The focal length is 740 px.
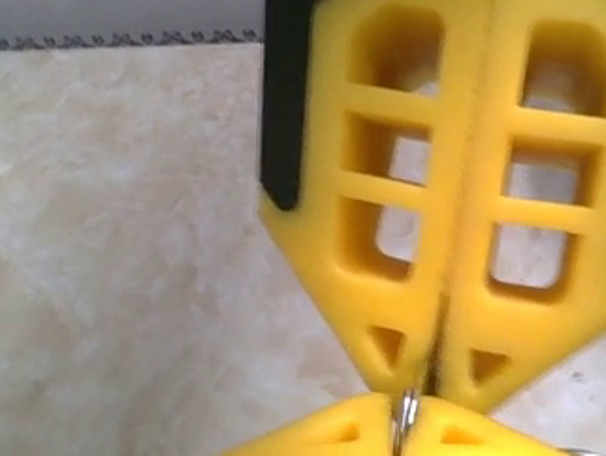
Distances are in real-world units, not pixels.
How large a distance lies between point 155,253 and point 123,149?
0.439 ft

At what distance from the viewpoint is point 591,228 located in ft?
0.27

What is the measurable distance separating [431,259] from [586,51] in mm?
30

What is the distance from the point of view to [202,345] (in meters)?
0.48

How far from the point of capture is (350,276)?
0.309 feet

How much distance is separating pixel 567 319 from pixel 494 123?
0.03 m

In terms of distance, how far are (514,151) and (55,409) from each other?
0.44 meters

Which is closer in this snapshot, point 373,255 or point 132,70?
point 373,255

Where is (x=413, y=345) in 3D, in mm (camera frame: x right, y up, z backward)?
(14, -15, -94)

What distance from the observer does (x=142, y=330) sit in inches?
19.81

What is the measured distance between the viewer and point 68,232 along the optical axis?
22.94 inches

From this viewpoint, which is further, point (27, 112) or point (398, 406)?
point (27, 112)

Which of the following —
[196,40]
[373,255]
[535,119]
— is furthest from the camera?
[196,40]

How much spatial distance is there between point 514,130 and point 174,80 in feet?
2.15

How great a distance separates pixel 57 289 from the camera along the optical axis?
1.781 feet

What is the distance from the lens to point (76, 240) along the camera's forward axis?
0.57m

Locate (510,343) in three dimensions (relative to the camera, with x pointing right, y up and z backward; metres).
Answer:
(0.026, -0.014, -0.090)

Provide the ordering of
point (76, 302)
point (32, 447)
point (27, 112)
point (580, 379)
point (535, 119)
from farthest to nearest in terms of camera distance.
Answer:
point (27, 112) → point (76, 302) → point (32, 447) → point (580, 379) → point (535, 119)

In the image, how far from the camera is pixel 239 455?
0.08 meters

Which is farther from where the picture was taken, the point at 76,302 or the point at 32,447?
the point at 76,302

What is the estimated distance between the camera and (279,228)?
0.10 m

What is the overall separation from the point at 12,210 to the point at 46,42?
1.096 feet

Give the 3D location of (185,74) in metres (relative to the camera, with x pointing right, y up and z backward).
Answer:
(-0.110, 0.146, -0.709)
